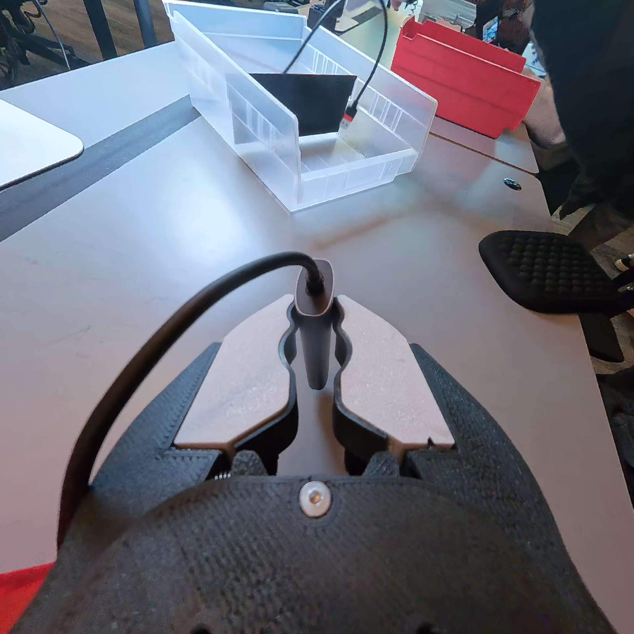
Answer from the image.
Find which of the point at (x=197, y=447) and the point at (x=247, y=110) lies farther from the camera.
the point at (x=247, y=110)
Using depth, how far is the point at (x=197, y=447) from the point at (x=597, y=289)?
around 46.7cm
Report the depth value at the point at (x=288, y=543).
around 4.4cm
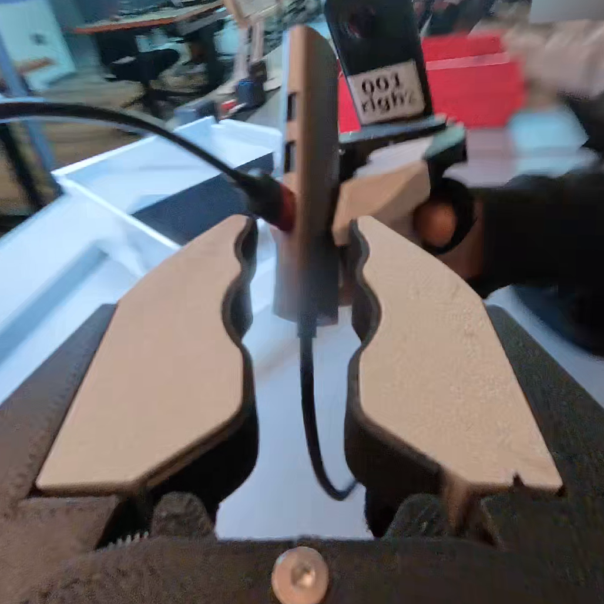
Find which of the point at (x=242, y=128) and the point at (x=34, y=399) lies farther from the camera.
the point at (x=242, y=128)
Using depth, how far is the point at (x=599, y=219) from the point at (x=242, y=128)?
around 41.0cm
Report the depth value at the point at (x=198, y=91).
around 410.9cm
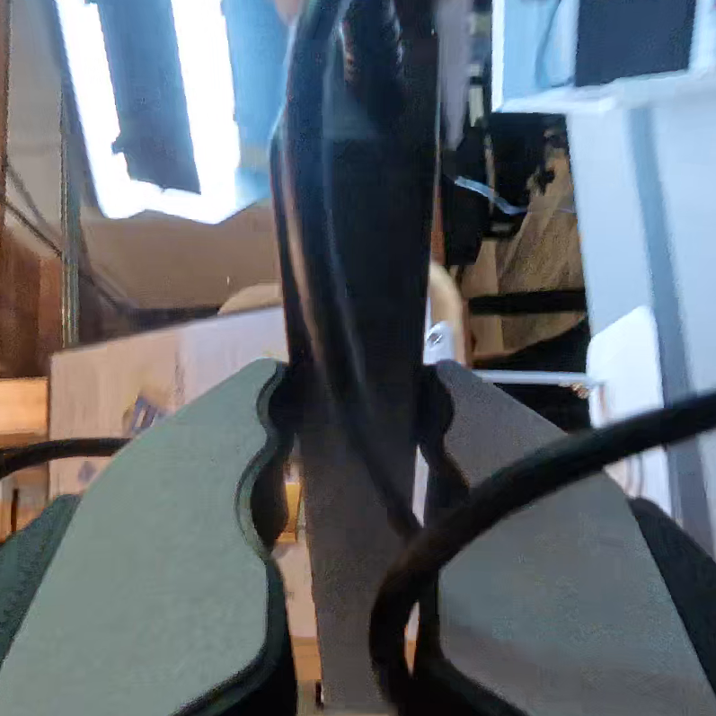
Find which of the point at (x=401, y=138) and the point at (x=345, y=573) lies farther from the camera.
the point at (x=345, y=573)
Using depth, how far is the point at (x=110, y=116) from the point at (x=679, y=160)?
around 41.7cm
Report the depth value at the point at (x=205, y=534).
around 8.6cm
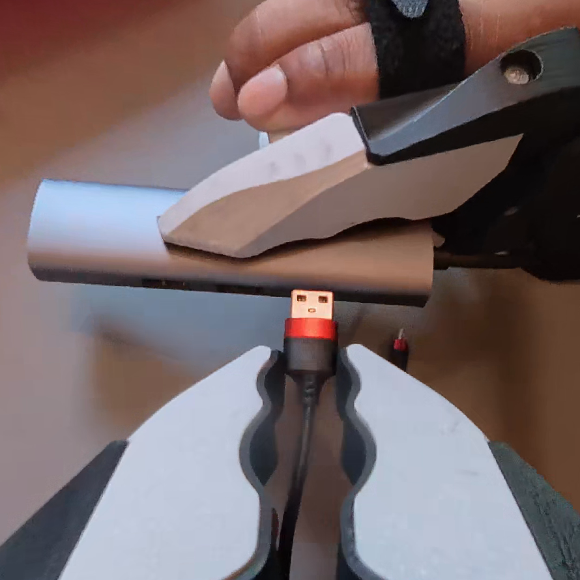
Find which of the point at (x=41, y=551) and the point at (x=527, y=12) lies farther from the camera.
the point at (x=527, y=12)
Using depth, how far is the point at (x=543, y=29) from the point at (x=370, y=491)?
around 12.8cm
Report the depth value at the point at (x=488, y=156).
around 13.8cm
